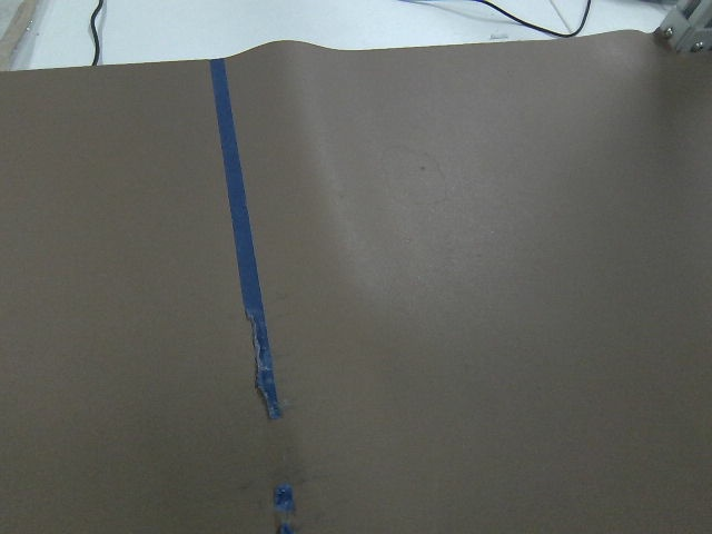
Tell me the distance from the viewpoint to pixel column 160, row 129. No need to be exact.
About 0.33 m
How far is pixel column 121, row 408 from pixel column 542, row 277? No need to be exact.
About 0.24 m
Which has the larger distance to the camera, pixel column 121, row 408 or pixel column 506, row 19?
Pixel column 506, row 19
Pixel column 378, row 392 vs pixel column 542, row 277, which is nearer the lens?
Pixel column 378, row 392
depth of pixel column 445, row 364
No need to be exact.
About 0.28 m
